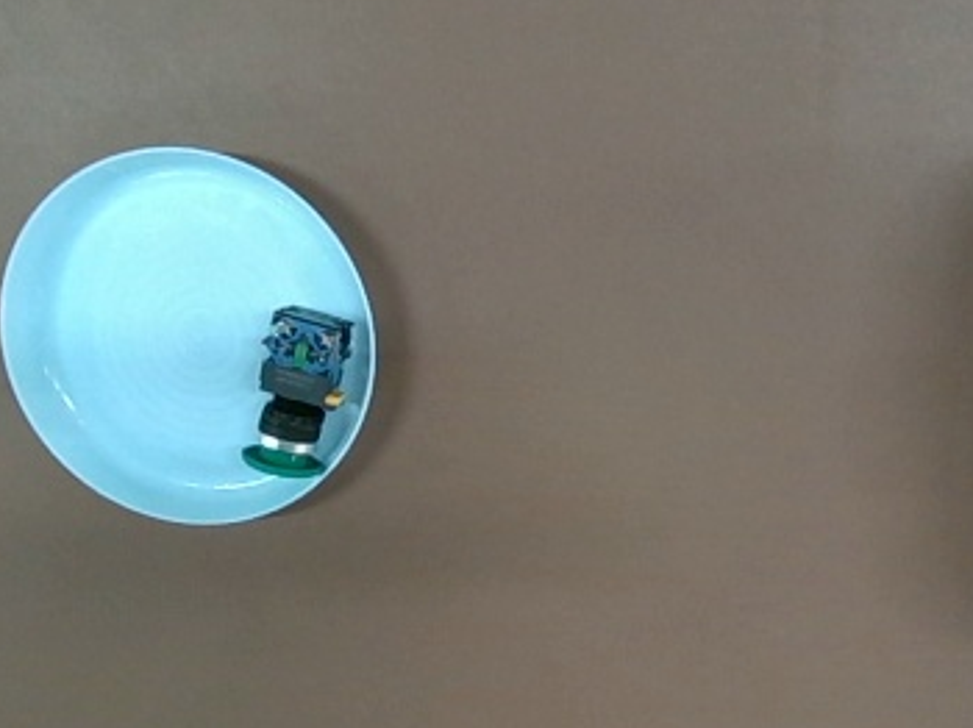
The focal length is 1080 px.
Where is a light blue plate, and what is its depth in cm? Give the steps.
Pixel: (151, 268)
Endpoints: (187, 148), (187, 523)
Apparent size = 523 − 148 = 375 px
Actual size ≈ 18.5 cm
Depth = focal length × actual size / apparent size = 1080 × 18.5 / 375 = 53.3 cm
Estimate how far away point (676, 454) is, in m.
0.538
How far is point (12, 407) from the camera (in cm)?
54.9
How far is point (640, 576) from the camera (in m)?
0.554
